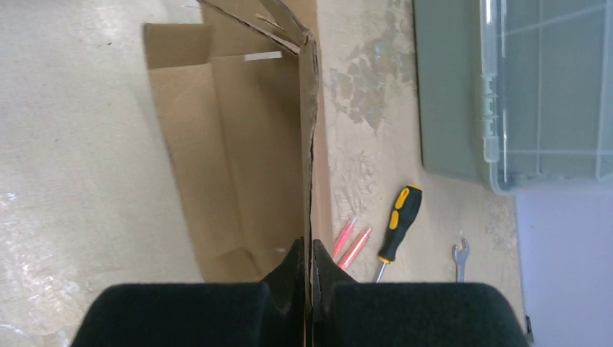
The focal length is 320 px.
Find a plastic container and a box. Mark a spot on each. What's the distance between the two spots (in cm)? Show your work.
Plastic container: at (516, 56), depth ≈ 28.5 cm
Box: at (235, 70), depth ≈ 23.4 cm
Difference across the image ≈ 24.7 cm
Depth difference = 28.5 - 23.4 = 5.1 cm
Total distance = sqrt(difference across the image^2 + depth difference^2) = sqrt(24.7^2 + 5.1^2) = 25.2 cm
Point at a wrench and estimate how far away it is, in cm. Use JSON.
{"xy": [460, 253], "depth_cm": 48.0}
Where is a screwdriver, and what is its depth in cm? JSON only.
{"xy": [407, 204], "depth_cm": 38.3}
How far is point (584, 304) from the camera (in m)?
0.539
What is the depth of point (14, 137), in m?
0.221
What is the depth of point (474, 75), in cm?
31.5
